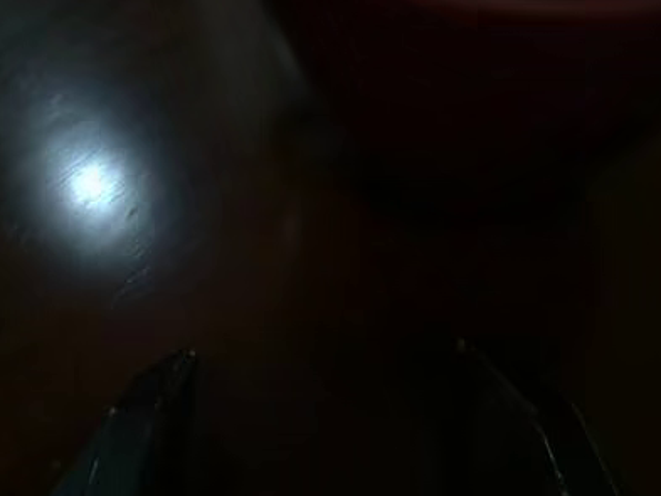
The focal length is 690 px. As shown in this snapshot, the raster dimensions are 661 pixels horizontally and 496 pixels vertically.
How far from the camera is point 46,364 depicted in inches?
4.80

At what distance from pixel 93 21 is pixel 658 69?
0.143 meters

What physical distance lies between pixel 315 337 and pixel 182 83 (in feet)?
0.247

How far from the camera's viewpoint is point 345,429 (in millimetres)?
116

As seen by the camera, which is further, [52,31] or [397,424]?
[52,31]

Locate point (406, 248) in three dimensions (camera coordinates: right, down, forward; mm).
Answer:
(14, 0, 136)

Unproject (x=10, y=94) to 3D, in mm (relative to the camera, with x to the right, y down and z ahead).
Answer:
(-80, -38, 166)

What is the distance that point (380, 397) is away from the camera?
0.392ft

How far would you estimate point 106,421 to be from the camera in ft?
0.341

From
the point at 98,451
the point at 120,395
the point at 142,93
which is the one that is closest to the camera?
the point at 98,451

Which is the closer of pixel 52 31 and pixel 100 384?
pixel 100 384

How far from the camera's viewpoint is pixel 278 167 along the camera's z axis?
148 mm

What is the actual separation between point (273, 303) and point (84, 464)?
5.7 cm

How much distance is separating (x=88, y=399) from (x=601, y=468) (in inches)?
3.24

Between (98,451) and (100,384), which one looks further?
(100,384)

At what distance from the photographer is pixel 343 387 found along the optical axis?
121 mm

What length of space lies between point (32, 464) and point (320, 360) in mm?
51

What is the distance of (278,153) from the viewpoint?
14.9 centimetres

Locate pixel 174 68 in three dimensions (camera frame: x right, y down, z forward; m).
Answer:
(-0.039, -0.044, 0.167)

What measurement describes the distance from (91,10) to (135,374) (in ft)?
0.365

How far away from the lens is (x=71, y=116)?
160 mm

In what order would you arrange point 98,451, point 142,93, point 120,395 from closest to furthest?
point 98,451 < point 120,395 < point 142,93

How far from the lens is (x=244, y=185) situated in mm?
145
